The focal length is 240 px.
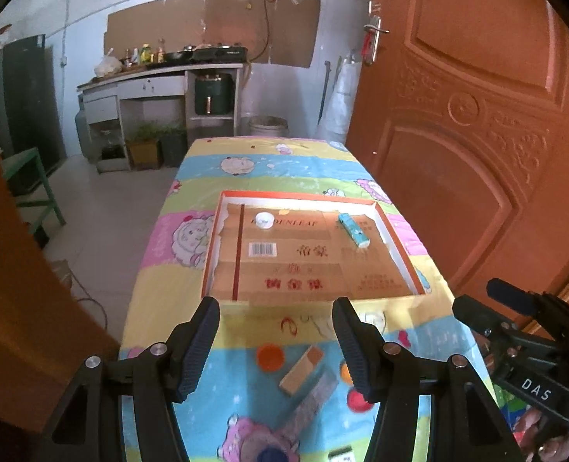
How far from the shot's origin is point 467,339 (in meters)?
0.267

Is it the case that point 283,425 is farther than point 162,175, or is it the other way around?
point 162,175

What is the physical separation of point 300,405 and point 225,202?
0.346m

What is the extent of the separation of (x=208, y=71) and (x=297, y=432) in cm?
176.0

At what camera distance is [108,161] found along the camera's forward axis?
4.746 feet

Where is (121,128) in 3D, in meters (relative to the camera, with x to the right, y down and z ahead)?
(-1.140, -0.734, 1.291)

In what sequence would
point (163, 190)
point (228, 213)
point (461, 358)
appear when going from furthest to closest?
point (163, 190) → point (228, 213) → point (461, 358)

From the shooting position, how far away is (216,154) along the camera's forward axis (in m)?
0.613

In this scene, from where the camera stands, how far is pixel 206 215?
41.3 centimetres

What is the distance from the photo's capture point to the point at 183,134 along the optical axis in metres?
1.454

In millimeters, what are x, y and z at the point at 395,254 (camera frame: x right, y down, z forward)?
(189, 39, 376)

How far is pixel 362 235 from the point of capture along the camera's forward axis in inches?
15.59

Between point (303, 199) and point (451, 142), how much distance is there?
1.465 feet

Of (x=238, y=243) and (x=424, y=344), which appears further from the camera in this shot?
(x=238, y=243)

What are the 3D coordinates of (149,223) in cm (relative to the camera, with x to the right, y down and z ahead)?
(-73.9, -4.5, 116.4)

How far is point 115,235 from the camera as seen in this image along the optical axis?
3.473 feet

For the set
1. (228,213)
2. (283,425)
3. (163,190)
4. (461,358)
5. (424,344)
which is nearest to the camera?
(461,358)

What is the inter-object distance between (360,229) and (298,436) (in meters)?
0.334

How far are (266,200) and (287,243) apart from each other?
101mm

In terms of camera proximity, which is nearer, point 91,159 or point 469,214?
point 469,214

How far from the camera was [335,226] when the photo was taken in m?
0.424

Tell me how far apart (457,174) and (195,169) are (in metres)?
0.673

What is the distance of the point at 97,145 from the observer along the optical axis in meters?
1.370
